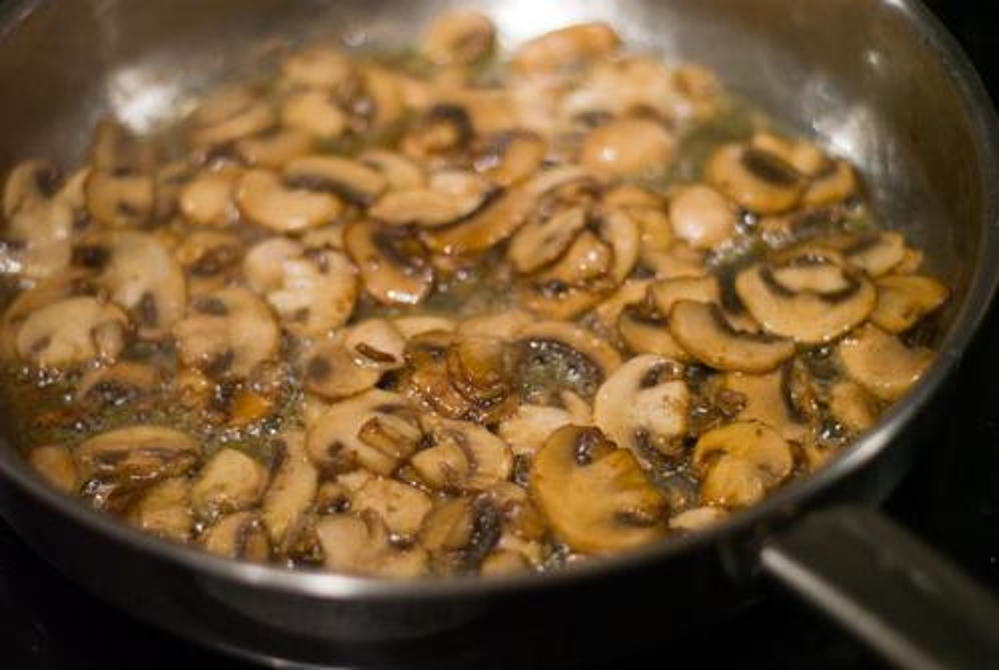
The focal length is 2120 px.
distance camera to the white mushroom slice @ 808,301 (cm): 55.2
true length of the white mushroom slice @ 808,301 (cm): 3.6
